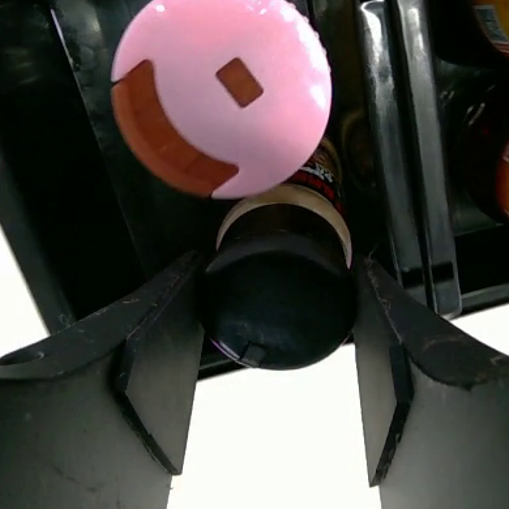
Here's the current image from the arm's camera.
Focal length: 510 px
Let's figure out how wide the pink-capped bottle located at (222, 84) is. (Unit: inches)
1.8 inches
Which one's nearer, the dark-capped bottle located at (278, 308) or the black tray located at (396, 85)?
the dark-capped bottle
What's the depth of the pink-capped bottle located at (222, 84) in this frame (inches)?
4.2 inches
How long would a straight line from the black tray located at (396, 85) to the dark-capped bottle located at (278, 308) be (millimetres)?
70 millimetres
